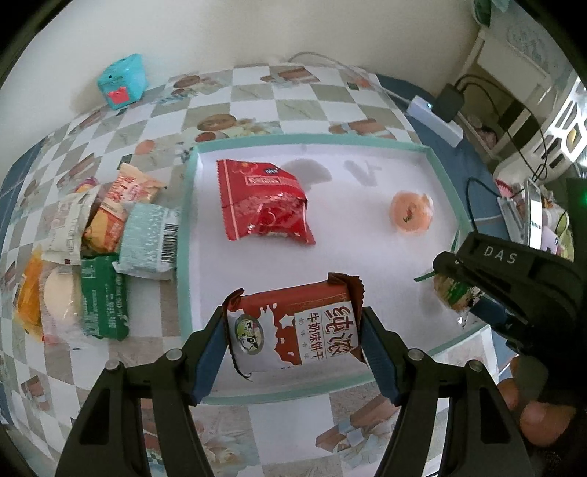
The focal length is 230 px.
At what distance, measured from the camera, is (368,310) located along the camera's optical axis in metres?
0.103

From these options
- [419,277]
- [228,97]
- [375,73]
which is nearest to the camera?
[419,277]

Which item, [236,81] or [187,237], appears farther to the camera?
[236,81]

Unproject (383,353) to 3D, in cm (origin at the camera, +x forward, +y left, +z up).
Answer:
(7.6, -3.5, -3.9)

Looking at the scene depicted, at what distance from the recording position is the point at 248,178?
159mm

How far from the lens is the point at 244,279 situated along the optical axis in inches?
7.19

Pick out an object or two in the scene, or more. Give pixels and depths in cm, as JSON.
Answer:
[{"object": "white tray", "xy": [443, 178], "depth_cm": 22.8}, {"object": "red foil bag", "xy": [264, 202], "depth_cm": 15.4}, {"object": "orange jelly cup", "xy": [411, 211], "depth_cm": 19.5}, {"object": "red-and-white biscuit packet", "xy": [294, 327], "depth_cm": 10.3}]

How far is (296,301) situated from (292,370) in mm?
90

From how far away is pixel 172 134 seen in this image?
239 millimetres

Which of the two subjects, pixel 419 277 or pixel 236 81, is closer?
pixel 419 277

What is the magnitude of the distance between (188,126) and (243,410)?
0.330 meters

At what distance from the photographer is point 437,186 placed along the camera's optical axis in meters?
0.242

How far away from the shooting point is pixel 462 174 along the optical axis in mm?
276

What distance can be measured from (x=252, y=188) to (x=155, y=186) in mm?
114

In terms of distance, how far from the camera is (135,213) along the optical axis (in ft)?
0.509

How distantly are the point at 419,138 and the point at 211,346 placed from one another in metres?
0.388

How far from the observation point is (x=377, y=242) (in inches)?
8.18

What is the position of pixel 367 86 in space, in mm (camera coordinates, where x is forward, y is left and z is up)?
(330, -143, 318)
